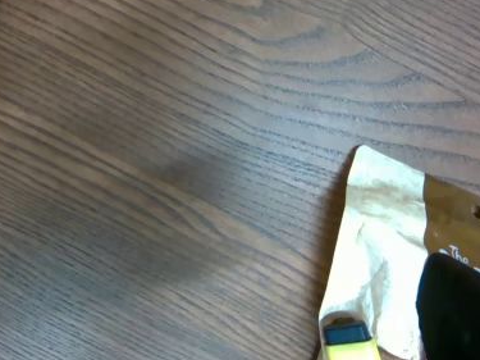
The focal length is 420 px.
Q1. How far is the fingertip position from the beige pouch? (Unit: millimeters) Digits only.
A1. 183

